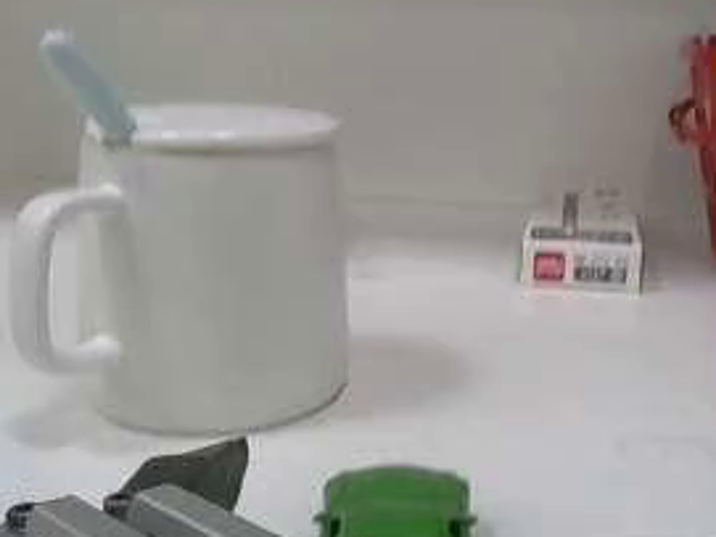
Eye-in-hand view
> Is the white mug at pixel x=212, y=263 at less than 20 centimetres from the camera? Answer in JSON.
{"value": false}
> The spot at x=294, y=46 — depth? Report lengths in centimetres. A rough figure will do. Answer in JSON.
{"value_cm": 67}
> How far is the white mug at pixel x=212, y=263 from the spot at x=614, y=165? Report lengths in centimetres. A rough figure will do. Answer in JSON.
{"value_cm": 38}
